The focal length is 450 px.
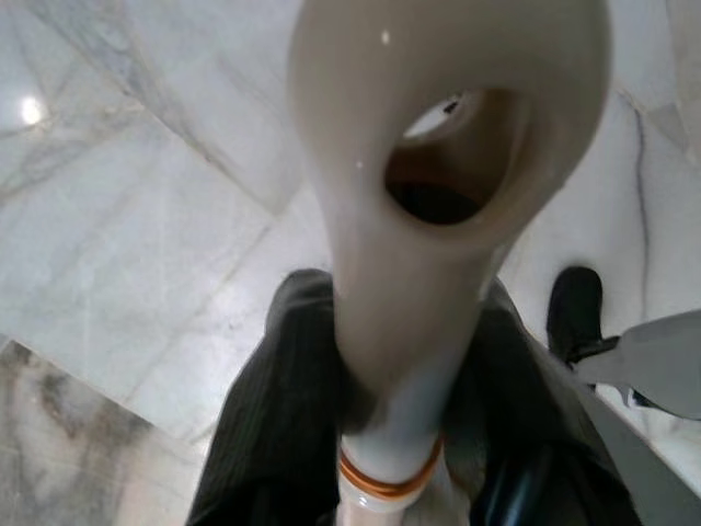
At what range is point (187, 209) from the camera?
602mm

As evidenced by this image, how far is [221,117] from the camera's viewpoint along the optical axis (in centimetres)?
58.9

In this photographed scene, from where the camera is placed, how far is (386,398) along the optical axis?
68mm

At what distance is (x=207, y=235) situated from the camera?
60.5 cm

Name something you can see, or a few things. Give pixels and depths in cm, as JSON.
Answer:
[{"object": "cream handle", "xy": [437, 164], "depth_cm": 6.1}]

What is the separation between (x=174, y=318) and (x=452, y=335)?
24.24 inches

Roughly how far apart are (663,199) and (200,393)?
2.245 feet

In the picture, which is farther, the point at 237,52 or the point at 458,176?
the point at 237,52

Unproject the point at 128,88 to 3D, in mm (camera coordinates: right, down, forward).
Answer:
(-295, -227, 585)

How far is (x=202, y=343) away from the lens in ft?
2.023

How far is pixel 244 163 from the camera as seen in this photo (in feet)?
1.950

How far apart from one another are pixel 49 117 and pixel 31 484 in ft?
1.683

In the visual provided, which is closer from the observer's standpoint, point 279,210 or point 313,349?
point 313,349

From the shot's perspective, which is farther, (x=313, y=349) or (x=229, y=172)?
(x=229, y=172)

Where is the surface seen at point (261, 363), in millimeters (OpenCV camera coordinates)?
(-13, 15, 64)

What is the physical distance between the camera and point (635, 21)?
1.901 feet

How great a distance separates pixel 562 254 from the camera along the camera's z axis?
60.4 cm
